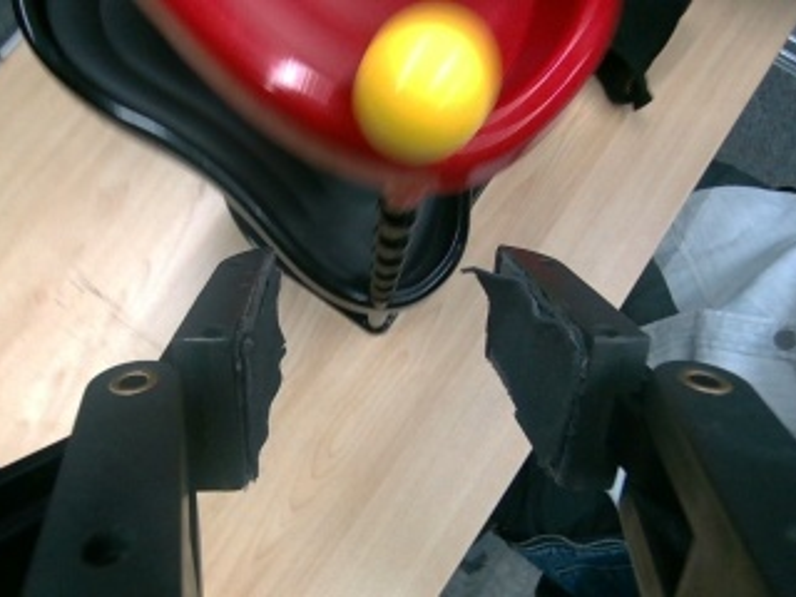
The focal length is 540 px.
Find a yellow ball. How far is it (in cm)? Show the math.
Location: (429, 80)
Edges: (368, 46), (486, 117)
Size in pixels = √((486 − 368)² + (117 − 46)²) = 138 px
Actual size ≈ 3.1 cm
Distance = focal length × actual size / size in pixels = 540 × 3.1 / 138 = 12.1 cm
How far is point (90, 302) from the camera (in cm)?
46.5
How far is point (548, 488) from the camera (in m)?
0.50
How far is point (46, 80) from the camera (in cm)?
50.8
